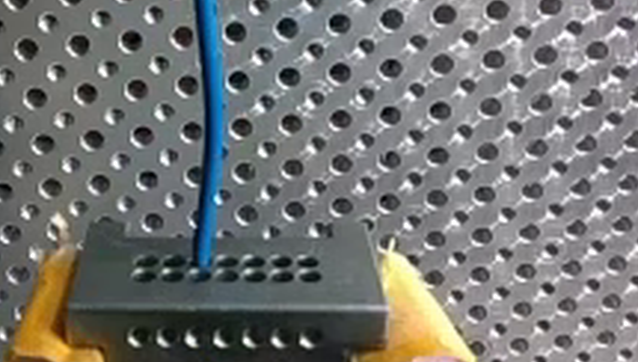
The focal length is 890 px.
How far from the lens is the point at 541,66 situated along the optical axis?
1.195 ft

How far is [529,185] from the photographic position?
392 mm

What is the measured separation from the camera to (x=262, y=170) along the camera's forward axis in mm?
367

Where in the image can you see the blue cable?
[206,28]

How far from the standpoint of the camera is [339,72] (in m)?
0.358

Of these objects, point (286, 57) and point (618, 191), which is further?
point (618, 191)

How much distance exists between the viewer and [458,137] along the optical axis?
374 mm

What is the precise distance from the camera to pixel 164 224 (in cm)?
37.4

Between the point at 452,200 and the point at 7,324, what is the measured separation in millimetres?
201

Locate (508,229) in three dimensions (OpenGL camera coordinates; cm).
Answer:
(8.1, -2.1, -39.8)

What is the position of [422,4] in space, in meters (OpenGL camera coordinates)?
(0.039, 0.067, -0.345)

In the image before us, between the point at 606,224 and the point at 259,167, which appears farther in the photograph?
the point at 606,224

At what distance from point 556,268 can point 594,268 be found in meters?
0.017

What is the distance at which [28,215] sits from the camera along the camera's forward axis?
14.24 inches

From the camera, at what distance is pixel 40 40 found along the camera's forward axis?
0.328 metres

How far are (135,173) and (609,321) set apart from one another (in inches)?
8.94

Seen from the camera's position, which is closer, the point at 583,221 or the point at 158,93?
the point at 158,93

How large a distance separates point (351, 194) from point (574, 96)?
0.317ft

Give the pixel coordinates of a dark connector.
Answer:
(227, 286)
